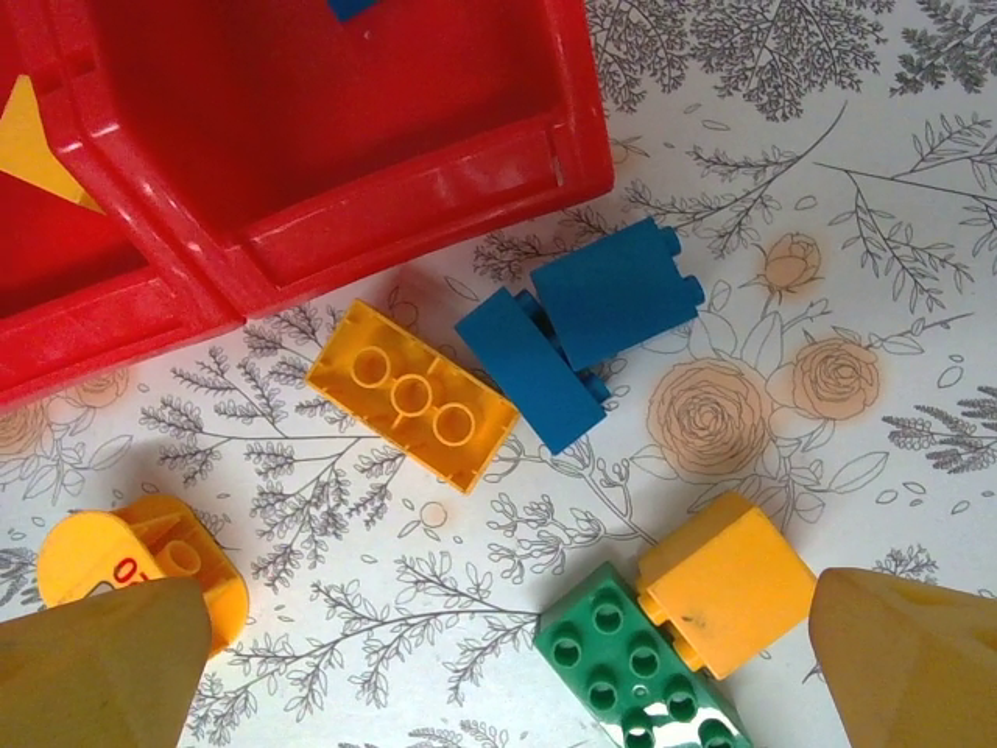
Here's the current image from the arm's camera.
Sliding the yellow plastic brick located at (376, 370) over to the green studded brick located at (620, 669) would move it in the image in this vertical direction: down.
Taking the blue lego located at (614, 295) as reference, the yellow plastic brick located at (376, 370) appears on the left side in the photo.
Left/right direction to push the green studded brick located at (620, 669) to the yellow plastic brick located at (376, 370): left.
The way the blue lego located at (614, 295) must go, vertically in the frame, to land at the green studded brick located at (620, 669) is down.
